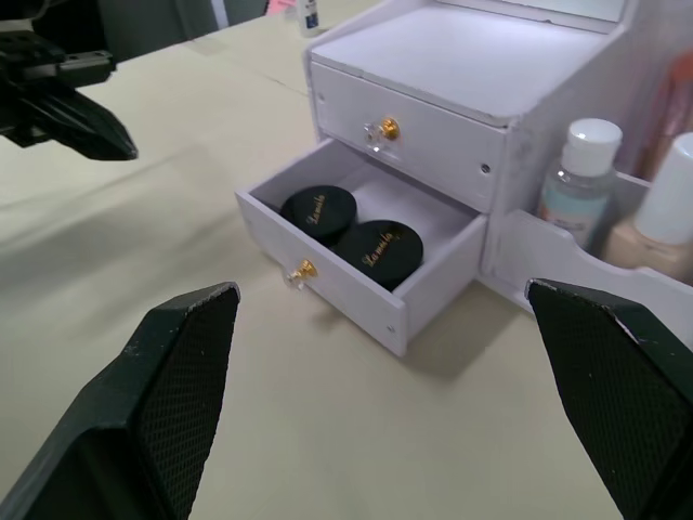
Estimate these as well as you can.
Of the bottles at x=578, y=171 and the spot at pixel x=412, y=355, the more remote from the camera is the spot at pixel x=412, y=355.
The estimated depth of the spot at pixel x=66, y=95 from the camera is 24.9 cm.
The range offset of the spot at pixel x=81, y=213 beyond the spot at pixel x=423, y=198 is 6.1 cm.
